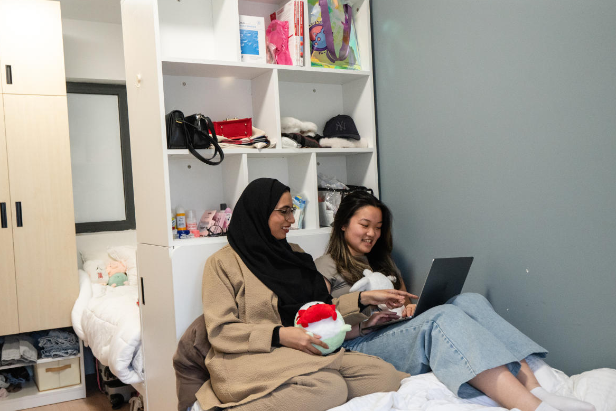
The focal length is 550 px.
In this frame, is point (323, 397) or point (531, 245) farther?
point (531, 245)

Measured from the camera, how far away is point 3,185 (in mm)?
3153

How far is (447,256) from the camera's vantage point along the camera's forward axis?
2236 millimetres

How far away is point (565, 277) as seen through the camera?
178 centimetres

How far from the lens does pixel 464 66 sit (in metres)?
2.09

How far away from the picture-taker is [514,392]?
1528 mm

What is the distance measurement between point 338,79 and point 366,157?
1.24ft

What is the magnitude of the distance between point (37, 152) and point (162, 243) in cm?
169

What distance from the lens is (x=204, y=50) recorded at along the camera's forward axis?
90.4 inches

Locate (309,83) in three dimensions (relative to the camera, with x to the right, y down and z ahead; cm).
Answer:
(1, -57, 259)

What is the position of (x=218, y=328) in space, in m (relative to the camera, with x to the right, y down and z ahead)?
(-0.29, 0.39, 1.75)

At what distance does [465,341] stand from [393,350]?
0.30m

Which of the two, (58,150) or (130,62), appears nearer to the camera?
(130,62)

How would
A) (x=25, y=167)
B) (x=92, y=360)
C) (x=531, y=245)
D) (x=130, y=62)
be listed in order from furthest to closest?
(x=92, y=360) > (x=25, y=167) > (x=130, y=62) > (x=531, y=245)

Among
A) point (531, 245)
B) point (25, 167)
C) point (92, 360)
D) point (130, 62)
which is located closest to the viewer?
point (531, 245)

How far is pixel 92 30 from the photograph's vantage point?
393 cm

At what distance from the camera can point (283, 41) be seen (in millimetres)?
2368

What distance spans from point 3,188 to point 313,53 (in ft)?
6.66

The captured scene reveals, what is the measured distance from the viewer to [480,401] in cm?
158

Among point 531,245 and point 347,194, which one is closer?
point 531,245

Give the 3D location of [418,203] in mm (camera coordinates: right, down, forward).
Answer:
(460, -9, 2330)

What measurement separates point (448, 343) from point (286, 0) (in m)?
1.62

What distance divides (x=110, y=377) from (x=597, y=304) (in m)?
2.67
